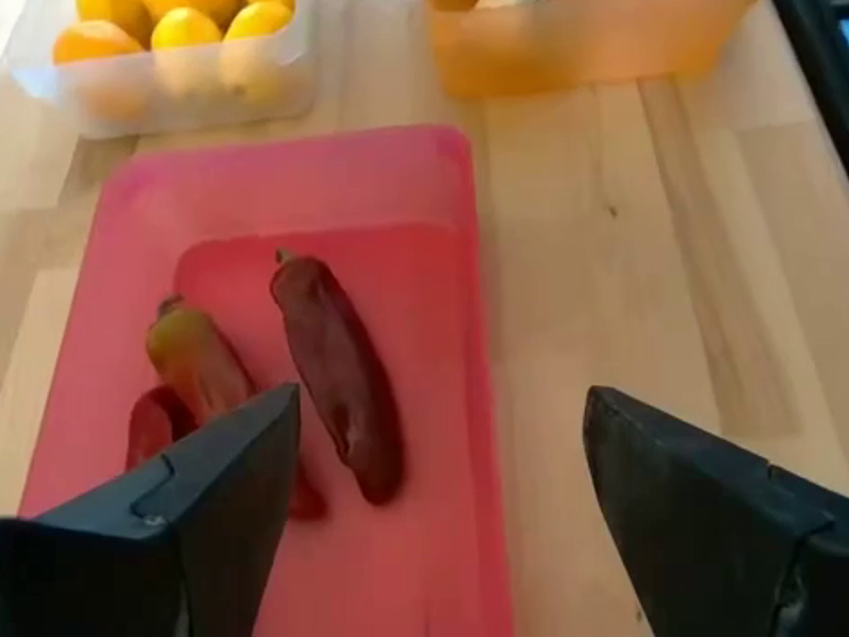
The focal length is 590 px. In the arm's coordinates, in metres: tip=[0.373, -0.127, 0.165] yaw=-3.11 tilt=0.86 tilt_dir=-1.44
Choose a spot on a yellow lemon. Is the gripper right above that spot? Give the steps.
Yellow lemon: at (187, 29)
Going straight down, the gripper lands at: (451, 549)
Error right in the image ≈ -0.147 m
Error up in the image ≈ 0.307 m
Image right, in the arm's axes = (cos(yaw), sin(yaw)) = (cos(-3.11), sin(-3.11)) = (-1.000, -0.032)
Image up, in the arm's axes = (-sin(yaw), cos(yaw)) = (0.032, -1.000)
Move = error right × image right + error up × image up = -0.147 × (-1.000, -0.032) + 0.307 × (0.032, -1.000) = (0.157, -0.302) m
Target = tip + move = (0.373, -0.127) + (0.157, -0.302) = (0.530, -0.429) m
Length of the move = √(0.157² + (-0.302)²) = 0.340 m
Lined up (within 0.02 m)? 0.340 ≥ 0.02, so no
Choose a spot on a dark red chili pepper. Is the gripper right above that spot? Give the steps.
Dark red chili pepper: at (332, 350)
Going straight down, the gripper lands at: (451, 549)
Error right in the image ≈ -0.049 m
Error up in the image ≈ 0.085 m
Image right, in the arm's axes = (cos(yaw), sin(yaw)) = (cos(-3.11), sin(-3.11)) = (-1.000, -0.032)
Image up, in the arm's axes = (-sin(yaw), cos(yaw)) = (0.032, -1.000)
Move = error right × image right + error up × image up = -0.049 × (-1.000, -0.032) + 0.085 × (0.032, -1.000) = (0.052, -0.083) m
Target = tip + move = (0.373, -0.127) + (0.052, -0.083) = (0.425, -0.210) m
Length of the move = √(0.052² + (-0.083)²) = 0.098 m
Lined up (within 0.02 m)? 0.098 ≥ 0.02, so no
